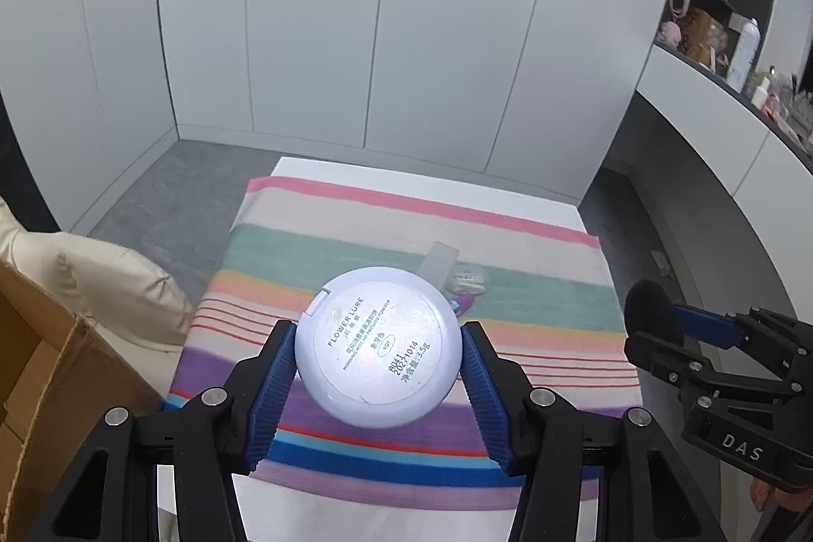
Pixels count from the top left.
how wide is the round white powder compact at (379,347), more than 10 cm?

No

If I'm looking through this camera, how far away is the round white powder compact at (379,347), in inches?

~4.1 in

